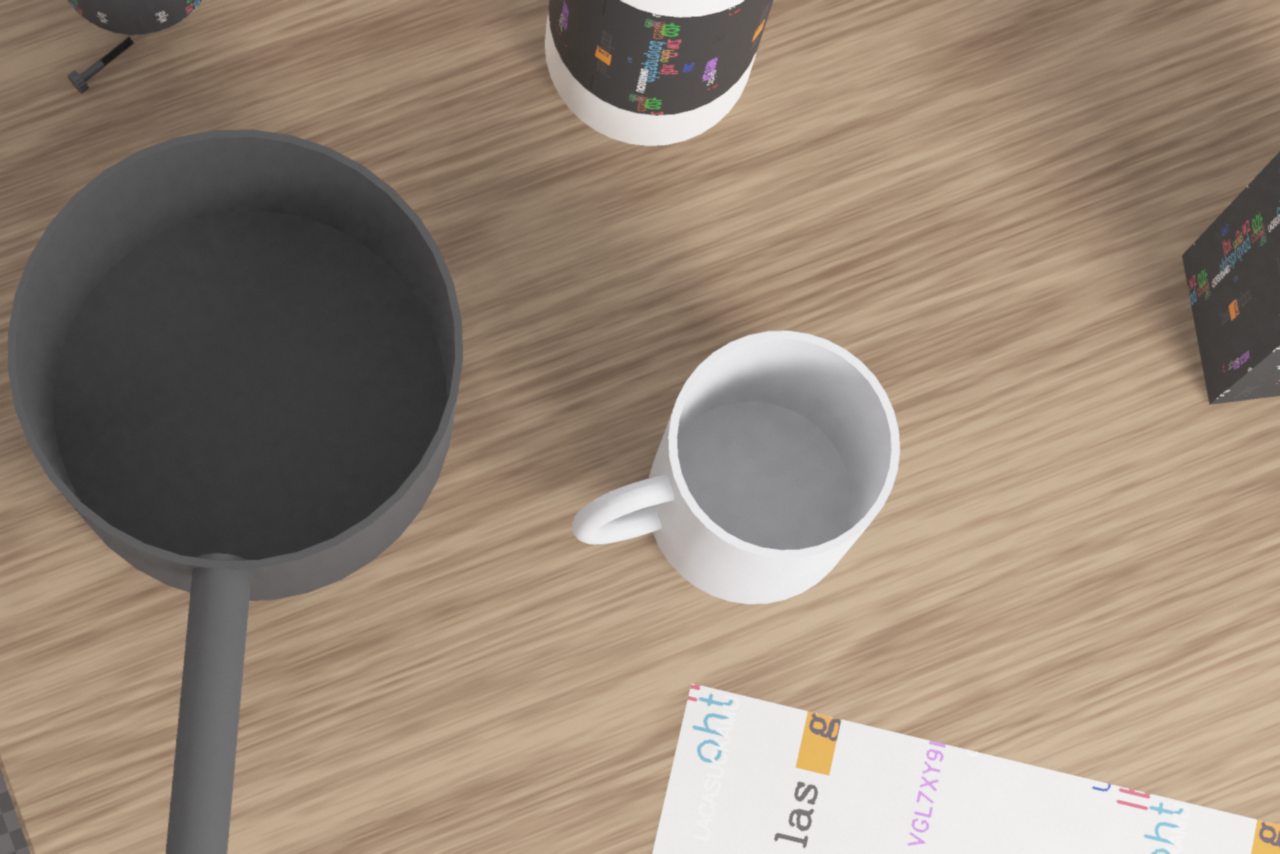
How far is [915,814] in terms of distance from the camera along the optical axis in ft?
3.826

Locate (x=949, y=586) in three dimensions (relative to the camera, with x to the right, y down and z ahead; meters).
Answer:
(0.126, 0.065, 1.187)

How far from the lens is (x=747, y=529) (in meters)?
1.182

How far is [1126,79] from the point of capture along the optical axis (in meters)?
1.239

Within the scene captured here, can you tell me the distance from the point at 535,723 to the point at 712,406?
5.80 inches

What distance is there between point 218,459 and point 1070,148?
380 millimetres

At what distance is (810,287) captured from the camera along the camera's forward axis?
1210 millimetres

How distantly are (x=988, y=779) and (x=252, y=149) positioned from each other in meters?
0.386

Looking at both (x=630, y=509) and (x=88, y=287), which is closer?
(x=630, y=509)

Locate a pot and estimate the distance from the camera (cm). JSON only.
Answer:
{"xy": [236, 393], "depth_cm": 117.9}

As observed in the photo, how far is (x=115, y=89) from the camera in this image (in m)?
1.206

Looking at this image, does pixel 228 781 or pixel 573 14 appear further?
pixel 573 14

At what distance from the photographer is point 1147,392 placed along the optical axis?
1210 millimetres

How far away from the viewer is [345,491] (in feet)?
3.850

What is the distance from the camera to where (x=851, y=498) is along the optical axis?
1186mm

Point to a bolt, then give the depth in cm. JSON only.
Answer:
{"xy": [97, 66], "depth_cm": 120.1}

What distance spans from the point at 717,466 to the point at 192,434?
0.700 feet

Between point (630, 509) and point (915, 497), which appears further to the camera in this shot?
point (915, 497)

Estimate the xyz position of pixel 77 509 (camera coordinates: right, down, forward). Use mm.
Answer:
(-208, 30, 1073)
